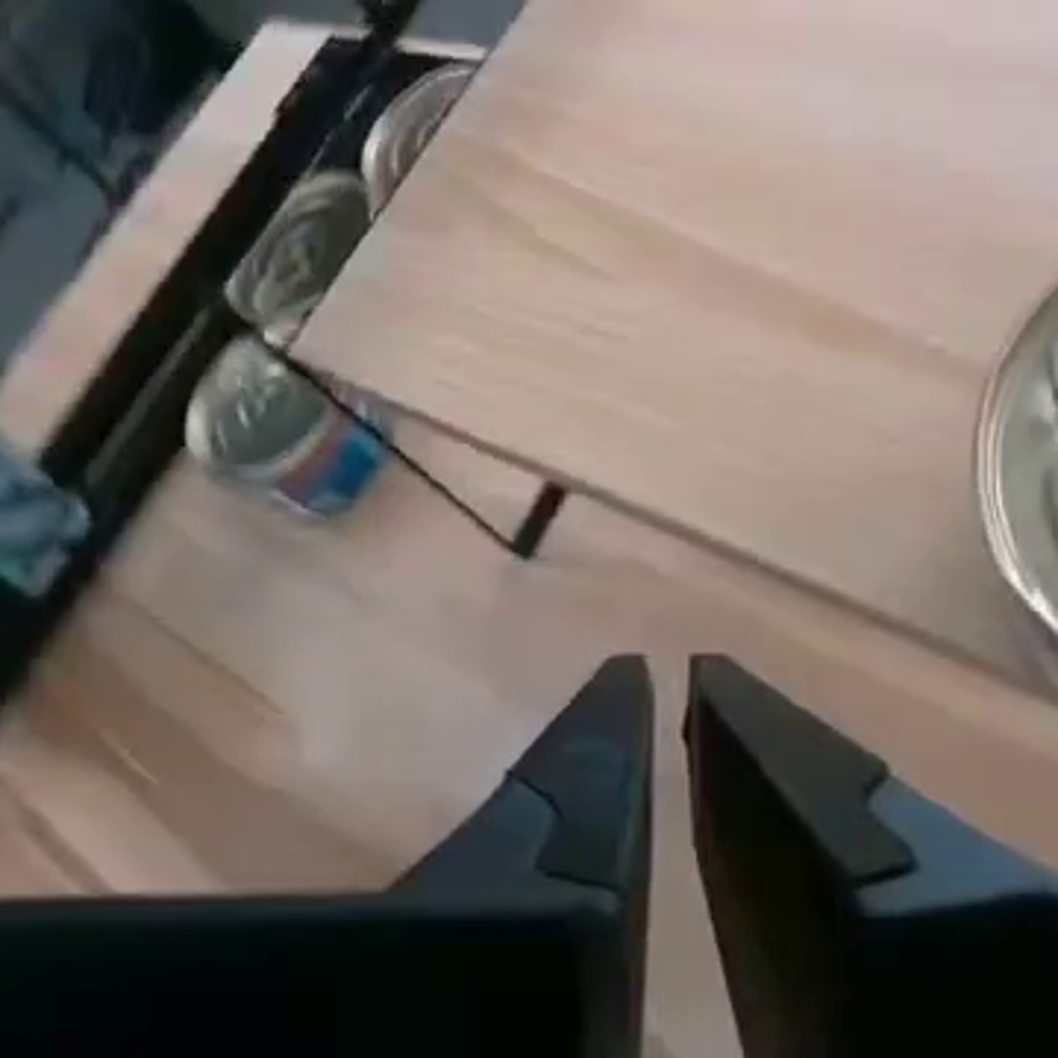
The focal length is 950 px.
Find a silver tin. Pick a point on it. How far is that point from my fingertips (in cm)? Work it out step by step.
Where the fingertips would meet: at (679, 691), depth ~ 10.9 cm
Silver tin: at (307, 245), depth ~ 49.3 cm
Forward = object depth - fingertip depth = 49.3 - 10.9 = 38.4 cm
Right of the fingertips ~ -15.6 cm
Down from the fingertips ~ -16.6 cm
Straight-line distance = sqrt(forward**2 + right**2 + down**2) = sqrt(38.4**2 + (-15.6)**2 + (-16.6)**2) = 44.6 cm
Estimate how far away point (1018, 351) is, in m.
0.17
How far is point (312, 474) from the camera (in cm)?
41.9
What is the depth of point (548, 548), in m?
0.38
